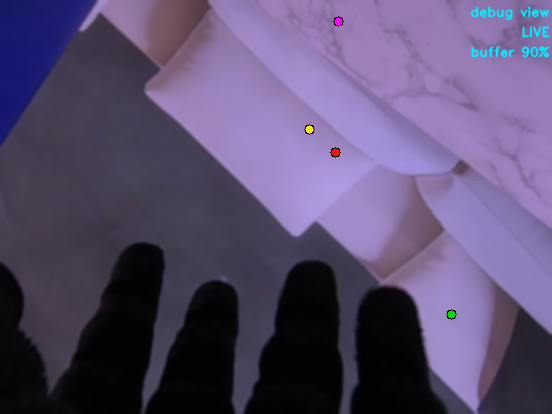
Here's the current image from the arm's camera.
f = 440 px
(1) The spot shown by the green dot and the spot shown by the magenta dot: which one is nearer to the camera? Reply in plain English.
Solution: Pretty sure it's the spot shown by the magenta dot.
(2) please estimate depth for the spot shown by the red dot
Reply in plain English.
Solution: Approximately 25.0 inches.
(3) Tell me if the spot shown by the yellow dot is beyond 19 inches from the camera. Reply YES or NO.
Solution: YES
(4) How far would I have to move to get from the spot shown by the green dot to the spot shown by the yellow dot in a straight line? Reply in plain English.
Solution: It comes to 12.1 inches.
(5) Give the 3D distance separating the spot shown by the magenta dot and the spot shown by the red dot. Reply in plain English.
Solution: Just about 11.1 inches.
